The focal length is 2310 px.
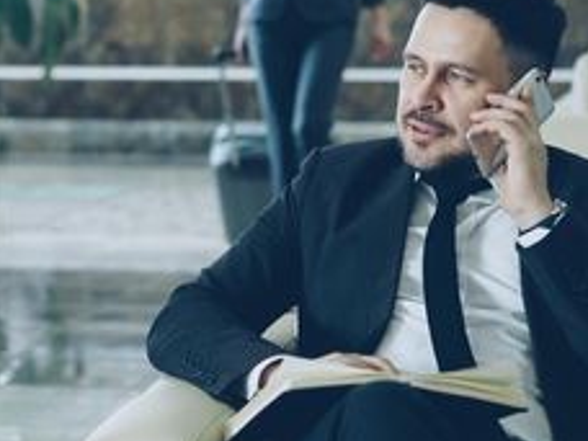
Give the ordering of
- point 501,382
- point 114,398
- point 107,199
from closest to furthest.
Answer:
1. point 501,382
2. point 114,398
3. point 107,199

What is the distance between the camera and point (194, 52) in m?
11.0

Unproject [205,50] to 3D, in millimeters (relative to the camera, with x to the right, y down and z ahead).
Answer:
(-422, -808, 10931)

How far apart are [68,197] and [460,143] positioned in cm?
675

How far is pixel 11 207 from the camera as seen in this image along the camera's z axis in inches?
360

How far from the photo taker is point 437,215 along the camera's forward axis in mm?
2838

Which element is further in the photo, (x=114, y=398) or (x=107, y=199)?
(x=107, y=199)

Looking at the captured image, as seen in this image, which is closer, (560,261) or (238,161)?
(560,261)

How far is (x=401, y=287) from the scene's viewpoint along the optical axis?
2.85 meters

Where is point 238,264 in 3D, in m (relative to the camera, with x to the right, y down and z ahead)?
(-0.07, 0.06, 2.97)

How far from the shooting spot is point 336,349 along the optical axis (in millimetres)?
2871

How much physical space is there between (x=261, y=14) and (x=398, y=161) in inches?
186

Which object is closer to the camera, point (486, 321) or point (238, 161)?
point (486, 321)

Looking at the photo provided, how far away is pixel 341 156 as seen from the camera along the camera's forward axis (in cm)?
295

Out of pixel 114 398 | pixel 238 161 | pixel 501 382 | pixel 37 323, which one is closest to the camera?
pixel 501 382

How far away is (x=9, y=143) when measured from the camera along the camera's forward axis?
11.3m

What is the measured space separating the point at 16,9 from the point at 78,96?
226cm

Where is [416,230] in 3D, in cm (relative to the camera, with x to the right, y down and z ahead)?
(15, 1, 287)

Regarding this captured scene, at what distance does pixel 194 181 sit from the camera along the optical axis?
9.99 meters

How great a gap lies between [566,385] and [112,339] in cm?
363

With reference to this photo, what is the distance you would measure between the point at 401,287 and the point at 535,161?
0.26 m

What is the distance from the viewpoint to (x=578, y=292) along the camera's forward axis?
2.67 meters

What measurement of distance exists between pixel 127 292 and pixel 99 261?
25.7 inches
